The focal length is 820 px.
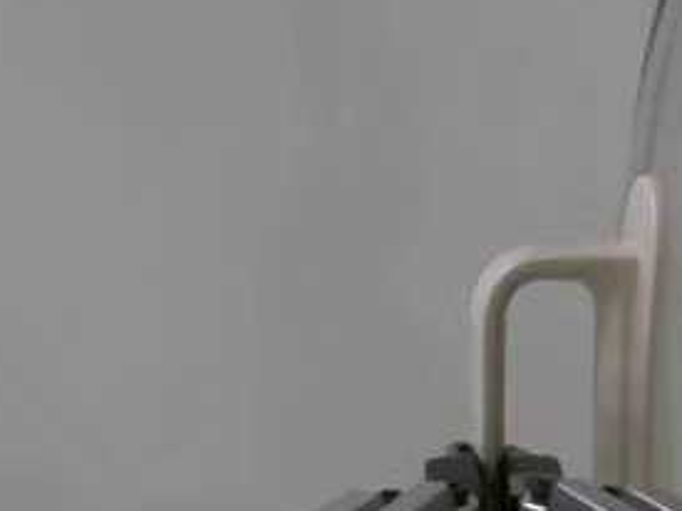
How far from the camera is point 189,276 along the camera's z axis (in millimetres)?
588

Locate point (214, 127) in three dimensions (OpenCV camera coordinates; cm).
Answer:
(-8.6, -8.9, 58.7)

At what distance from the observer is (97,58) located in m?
0.597

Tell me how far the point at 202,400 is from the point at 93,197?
16.1 cm

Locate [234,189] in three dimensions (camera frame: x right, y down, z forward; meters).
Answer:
(-0.072, -0.046, 0.585)

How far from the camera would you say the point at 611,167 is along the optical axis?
0.551m

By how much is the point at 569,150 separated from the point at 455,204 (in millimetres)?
88

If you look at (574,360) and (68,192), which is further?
(68,192)

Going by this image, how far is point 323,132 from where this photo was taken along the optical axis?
0.578m

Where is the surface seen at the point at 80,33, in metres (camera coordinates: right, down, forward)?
(-0.179, -0.155, 0.599)

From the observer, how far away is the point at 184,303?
0.588 metres

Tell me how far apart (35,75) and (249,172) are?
0.537 feet

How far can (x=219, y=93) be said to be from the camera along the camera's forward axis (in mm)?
587

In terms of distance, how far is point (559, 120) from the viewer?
55.7cm

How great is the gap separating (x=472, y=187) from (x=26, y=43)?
328 mm

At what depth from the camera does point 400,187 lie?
57.0cm

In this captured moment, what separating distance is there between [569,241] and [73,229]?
1.136ft

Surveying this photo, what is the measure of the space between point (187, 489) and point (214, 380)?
0.079 metres

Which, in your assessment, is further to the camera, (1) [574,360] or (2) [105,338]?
(2) [105,338]

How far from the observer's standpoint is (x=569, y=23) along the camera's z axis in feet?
1.828
